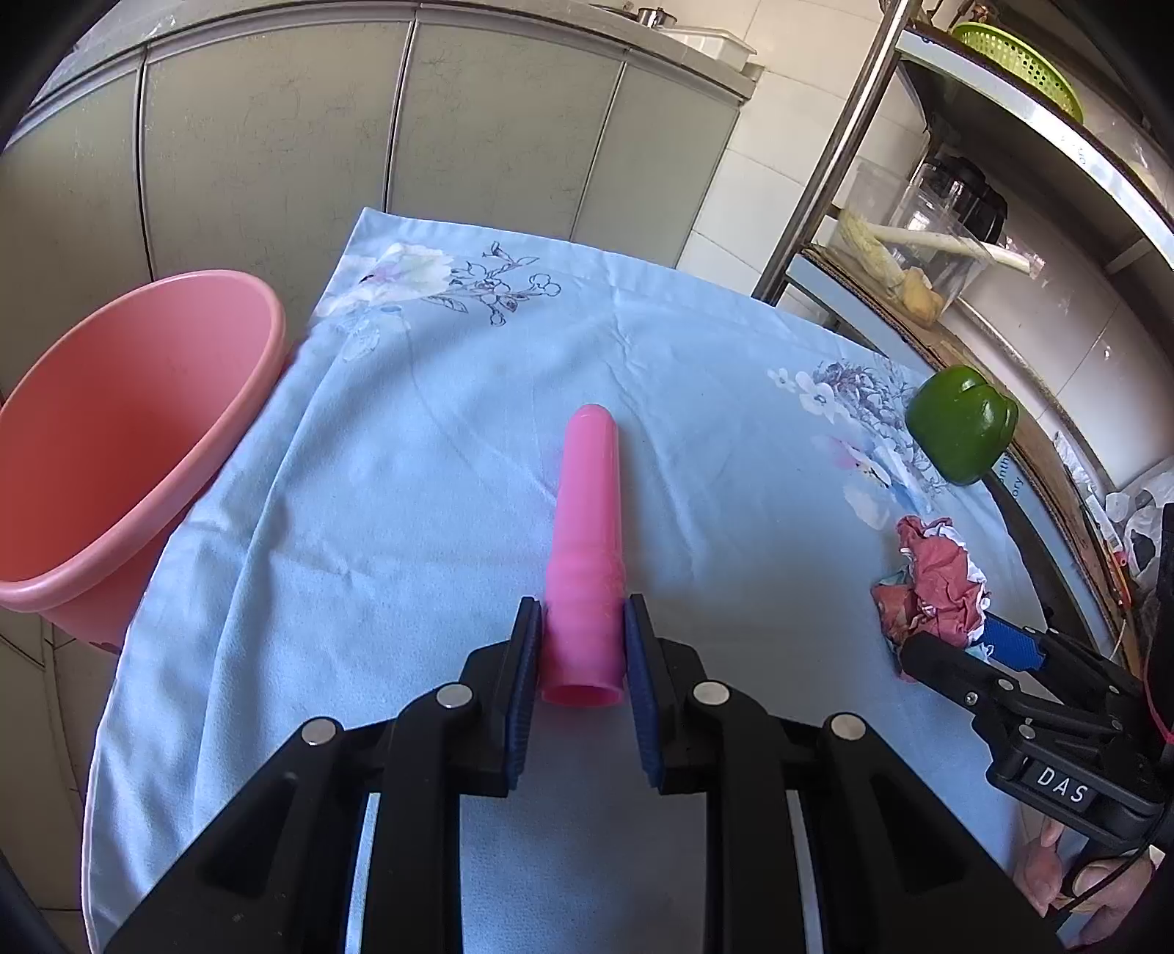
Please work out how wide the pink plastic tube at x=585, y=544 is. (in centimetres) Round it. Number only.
2
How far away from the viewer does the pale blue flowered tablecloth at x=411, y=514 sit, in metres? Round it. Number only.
0.14
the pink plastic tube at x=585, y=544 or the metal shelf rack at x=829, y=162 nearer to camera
pink plastic tube
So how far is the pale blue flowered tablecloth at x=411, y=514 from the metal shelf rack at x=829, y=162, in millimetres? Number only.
606
